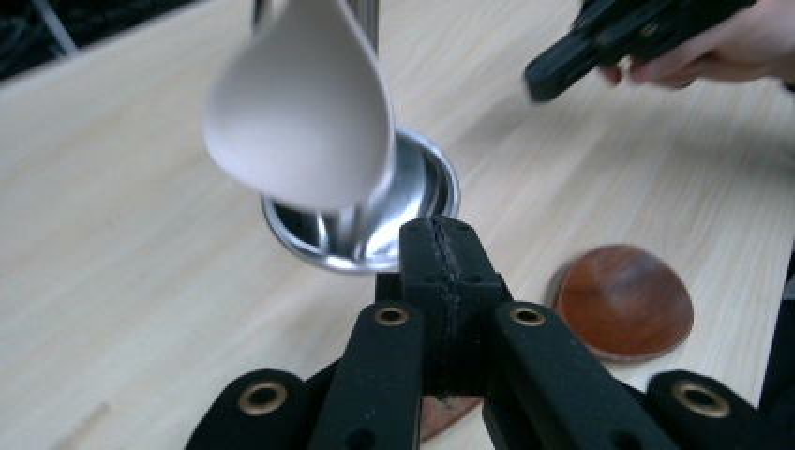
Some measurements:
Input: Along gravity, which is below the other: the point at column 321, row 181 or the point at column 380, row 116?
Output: point at column 321, row 181
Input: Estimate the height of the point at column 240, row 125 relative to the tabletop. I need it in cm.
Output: 12.3
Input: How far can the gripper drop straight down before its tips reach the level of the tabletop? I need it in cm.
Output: 14.6
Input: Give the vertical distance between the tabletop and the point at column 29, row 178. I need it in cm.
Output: 0.0
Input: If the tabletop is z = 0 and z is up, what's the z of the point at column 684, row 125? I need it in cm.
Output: 0.0
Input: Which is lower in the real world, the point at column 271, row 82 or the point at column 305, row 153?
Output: point at column 305, row 153
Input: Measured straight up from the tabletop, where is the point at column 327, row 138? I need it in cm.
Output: 12.2
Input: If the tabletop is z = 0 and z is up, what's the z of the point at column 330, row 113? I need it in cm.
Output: 13.1
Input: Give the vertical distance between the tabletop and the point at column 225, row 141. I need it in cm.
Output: 11.9
